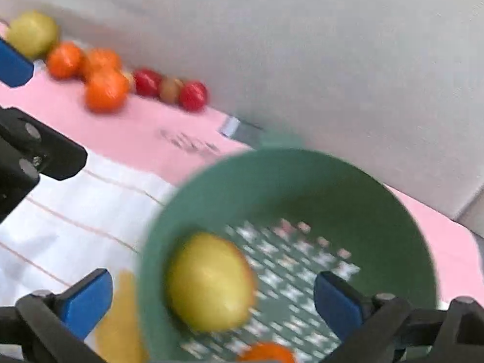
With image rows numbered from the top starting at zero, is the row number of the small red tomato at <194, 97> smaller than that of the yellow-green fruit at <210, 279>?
Yes.
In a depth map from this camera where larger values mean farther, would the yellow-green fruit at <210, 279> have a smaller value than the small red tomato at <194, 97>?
Yes.
